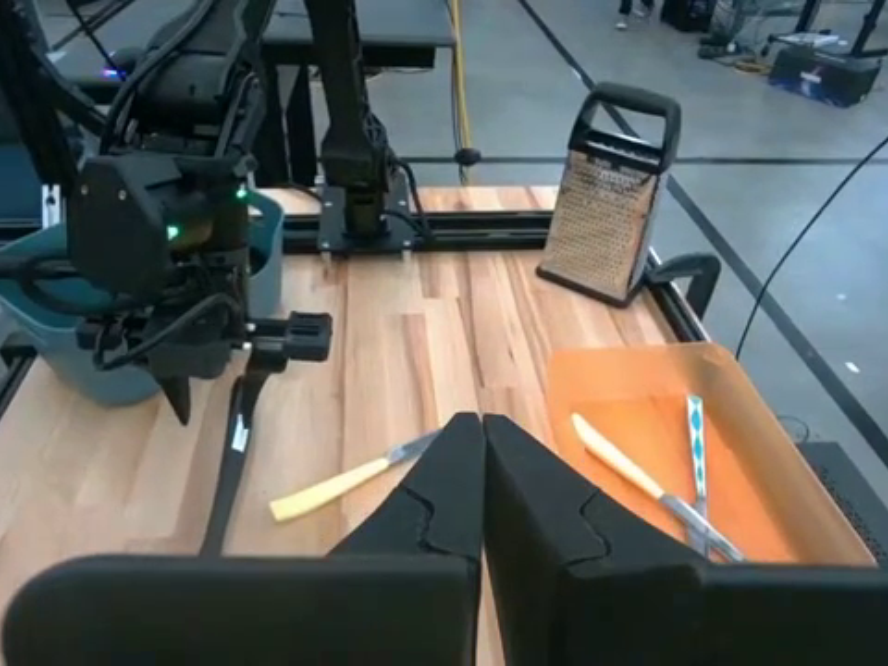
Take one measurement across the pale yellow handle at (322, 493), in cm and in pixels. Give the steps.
Physical size ≈ 10.7 cm
Endpoints: (272, 514), (387, 467)
Apparent size = √((387 − 272)² + (514 − 467)²) = 124 px
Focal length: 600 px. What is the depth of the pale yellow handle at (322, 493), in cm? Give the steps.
Distance from the camera = focal length × physical size ÷ apparent size = 600 × 10.7 ÷ 124 = 51.8 cm
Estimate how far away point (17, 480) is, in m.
0.532
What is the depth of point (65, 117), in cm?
71.3
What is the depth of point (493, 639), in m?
0.443
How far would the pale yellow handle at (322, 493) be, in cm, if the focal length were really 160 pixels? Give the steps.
Distance from the camera = focal length × physical size ÷ apparent size = 160 × 10.7 ÷ 124 = 13.8 cm
